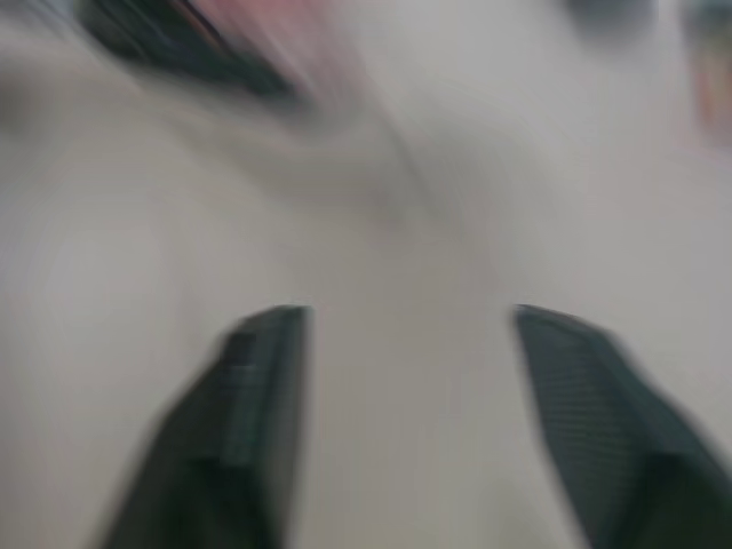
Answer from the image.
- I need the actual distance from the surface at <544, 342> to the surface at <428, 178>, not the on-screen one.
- 19.4 cm
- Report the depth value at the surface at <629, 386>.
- 6.7 cm
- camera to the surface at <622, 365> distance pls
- 7.0 cm
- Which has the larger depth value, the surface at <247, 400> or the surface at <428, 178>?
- the surface at <428, 178>
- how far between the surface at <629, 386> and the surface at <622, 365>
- 0.4 cm
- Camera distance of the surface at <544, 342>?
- 8.7 cm
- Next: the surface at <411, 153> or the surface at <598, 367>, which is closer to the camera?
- the surface at <598, 367>
